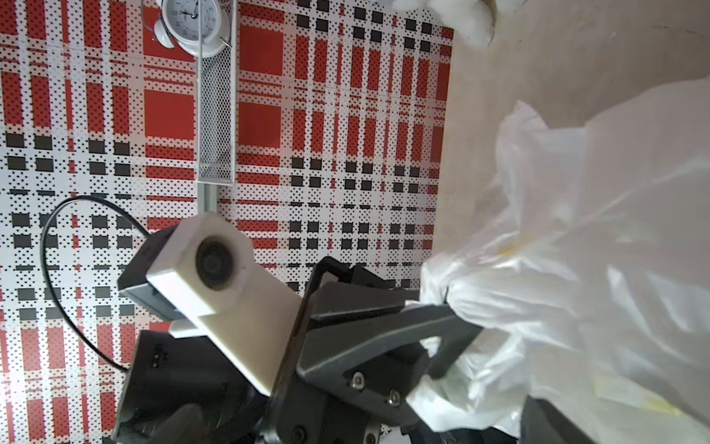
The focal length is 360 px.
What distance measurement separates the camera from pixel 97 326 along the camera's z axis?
23.72 inches

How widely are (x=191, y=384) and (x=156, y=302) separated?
0.263 ft

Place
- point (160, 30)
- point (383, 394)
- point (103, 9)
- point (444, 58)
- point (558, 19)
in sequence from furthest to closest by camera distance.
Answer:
point (444, 58), point (103, 9), point (160, 30), point (558, 19), point (383, 394)

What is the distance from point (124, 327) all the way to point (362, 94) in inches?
22.60

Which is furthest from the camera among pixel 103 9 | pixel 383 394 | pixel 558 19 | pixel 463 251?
pixel 103 9

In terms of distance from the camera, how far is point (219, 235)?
0.153m

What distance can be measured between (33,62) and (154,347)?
0.559 meters

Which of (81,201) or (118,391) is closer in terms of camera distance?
(81,201)

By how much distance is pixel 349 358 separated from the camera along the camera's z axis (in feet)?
0.490

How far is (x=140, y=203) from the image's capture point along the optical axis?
0.596 meters

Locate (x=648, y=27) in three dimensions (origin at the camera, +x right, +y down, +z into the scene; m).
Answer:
(0.277, -0.171, 0.335)

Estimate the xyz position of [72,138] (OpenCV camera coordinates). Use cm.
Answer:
(-43.4, -11.9, 55.7)

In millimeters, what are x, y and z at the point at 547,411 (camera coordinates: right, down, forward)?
(47, 43, 85)

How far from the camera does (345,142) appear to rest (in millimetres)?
687

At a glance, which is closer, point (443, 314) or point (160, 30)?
point (443, 314)

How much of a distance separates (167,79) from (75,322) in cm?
40.2

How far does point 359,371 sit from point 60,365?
2.217ft

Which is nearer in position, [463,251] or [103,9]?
[463,251]

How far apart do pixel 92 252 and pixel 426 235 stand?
2.007ft

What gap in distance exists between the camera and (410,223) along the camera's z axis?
75.2 centimetres

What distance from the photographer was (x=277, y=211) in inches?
26.27

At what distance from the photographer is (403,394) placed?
0.553 feet

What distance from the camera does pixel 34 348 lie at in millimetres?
582
